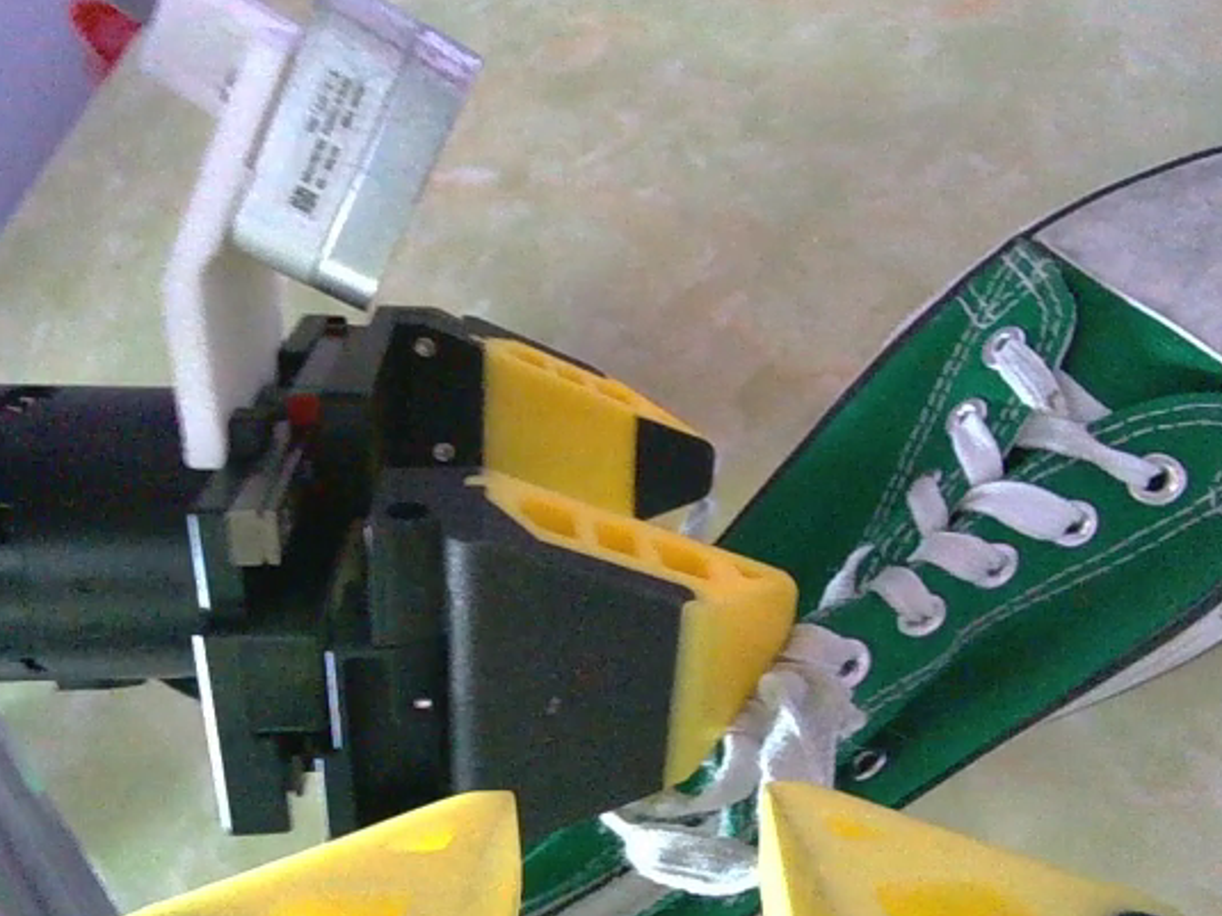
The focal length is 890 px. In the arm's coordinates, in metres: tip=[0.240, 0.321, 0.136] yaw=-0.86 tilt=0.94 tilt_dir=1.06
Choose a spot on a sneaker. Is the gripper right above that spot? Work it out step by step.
Sneaker: pixel (1081, 473)
Spot straight below the gripper: (882, 852)
Gap right in the picture ≈ 0.054 m
Gap up in the picture ≈ 0.061 m
Picture right, in the arm's axes = (cos(yaw), sin(yaw)) = (cos(-0.86), sin(-0.86)) = (0.652, -0.758)
Picture up, in the arm's axes = (-sin(yaw), cos(yaw)) = (0.758, 0.652)
Move = gap right · picture right + gap up · picture up = 0.054 · (0.652, -0.758) + 0.061 · (0.758, 0.652) = (0.081, -0.001) m
Goal = tip + move = (0.240, 0.321) + (0.081, -0.001) = (0.321, 0.320) m
Length of the move = √(0.081² + (-0.001)²) = 0.081 m
Lined up (within 0.02 m)? 0.081 ≥ 0.02, so no
